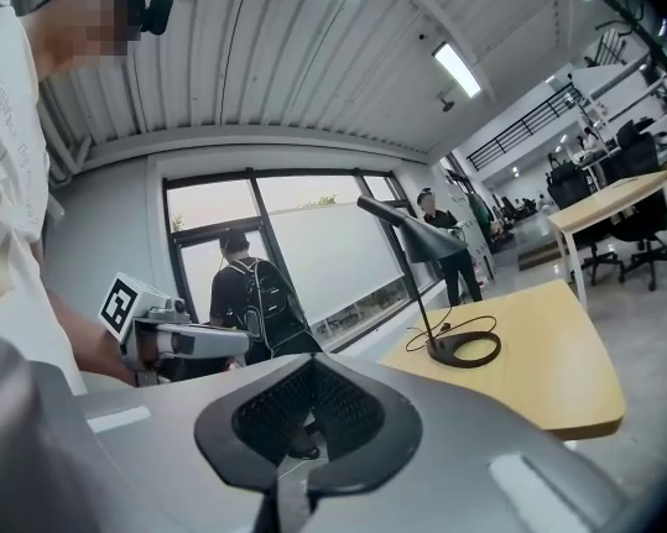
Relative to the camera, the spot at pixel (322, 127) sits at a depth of 2.10 metres.
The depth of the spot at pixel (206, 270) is 1.44 metres.
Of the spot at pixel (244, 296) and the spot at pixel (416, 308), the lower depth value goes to the spot at pixel (244, 296).
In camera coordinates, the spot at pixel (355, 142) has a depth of 2.41 metres.
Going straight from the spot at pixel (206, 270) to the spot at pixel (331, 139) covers 2.17 metres.
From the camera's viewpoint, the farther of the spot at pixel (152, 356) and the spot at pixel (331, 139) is the spot at pixel (331, 139).
